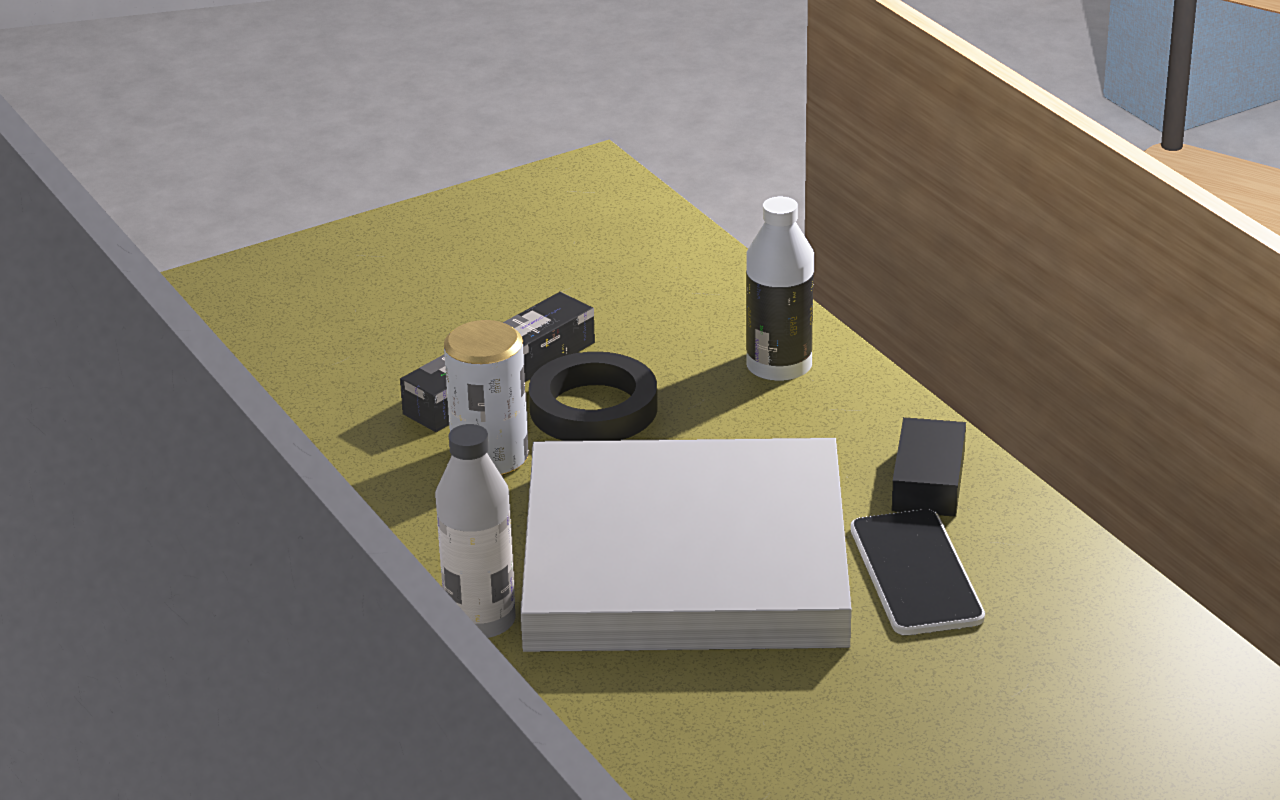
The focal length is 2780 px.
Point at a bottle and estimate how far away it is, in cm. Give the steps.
Position in the image: (779, 295)
Edge pixels: (780, 197), (780, 379)
Span in pixels = 379 − 197 = 182 px
True span ≈ 16.9 cm
Distance from the camera = focal length × true span ÷ span in pixels = 2780 × 16.9 ÷ 182 = 258.1 cm
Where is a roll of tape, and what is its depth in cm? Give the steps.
Position in the image: (593, 420)
Edge pixels: (529, 396), (656, 396)
Span in pixels = 656 − 529 = 127 px
True span ≈ 11.1 cm
Distance from the camera = focal length × true span ÷ span in pixels = 2780 × 11.1 ÷ 127 = 243.0 cm
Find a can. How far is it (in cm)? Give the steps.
Position in the image: (489, 387)
Edge pixels: (448, 400), (524, 396)
Span in pixels = √((524 − 448)² + (400 − 396)²) = 76 px
True span ≈ 6.5 cm
Distance from the camera = focal length × true span ÷ span in pixels = 2780 × 6.5 ÷ 76 = 237.8 cm
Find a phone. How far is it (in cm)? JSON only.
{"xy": [917, 572], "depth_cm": 223.7}
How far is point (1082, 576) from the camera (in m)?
2.242
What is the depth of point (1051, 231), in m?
2.684
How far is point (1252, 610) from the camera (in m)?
2.583
